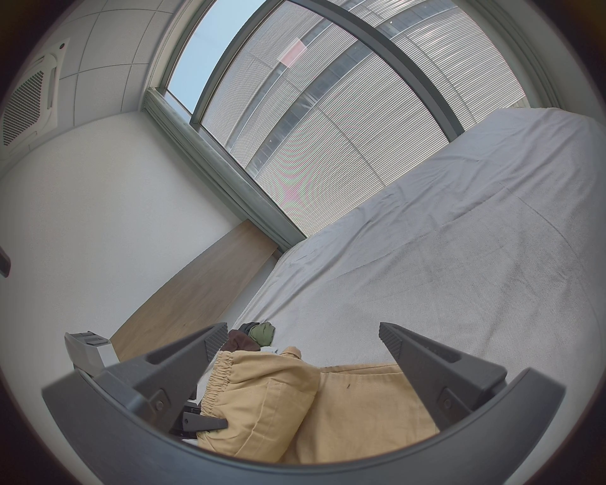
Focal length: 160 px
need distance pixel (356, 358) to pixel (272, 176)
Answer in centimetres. About 136.2 centimetres, straight-line.
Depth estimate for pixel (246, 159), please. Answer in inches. Roughly 52.2 inches.
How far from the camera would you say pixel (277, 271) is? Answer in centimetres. That's 119.0 centimetres.
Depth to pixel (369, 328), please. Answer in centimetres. Approximately 29.2 centimetres.
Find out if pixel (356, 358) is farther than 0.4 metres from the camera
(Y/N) N
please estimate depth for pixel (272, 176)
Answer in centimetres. Maybe 131.7 centimetres.
